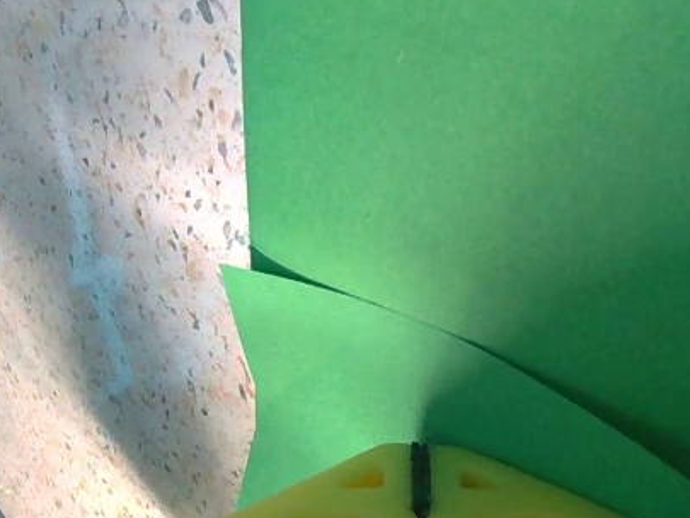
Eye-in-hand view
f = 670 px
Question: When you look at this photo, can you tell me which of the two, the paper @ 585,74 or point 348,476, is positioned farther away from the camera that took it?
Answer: Point 348,476

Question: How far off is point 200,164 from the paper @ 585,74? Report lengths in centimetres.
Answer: 7.4 centimeters

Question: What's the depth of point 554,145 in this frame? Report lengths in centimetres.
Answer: 6.5 centimeters

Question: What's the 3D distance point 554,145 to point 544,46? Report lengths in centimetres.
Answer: 1.0 centimeters

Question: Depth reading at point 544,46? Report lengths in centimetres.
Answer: 6.3 centimeters

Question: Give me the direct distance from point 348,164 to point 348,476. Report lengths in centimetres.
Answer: 3.9 centimeters

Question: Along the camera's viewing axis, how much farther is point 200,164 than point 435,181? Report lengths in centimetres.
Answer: 3.9 centimeters

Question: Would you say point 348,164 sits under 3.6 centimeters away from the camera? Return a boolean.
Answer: False

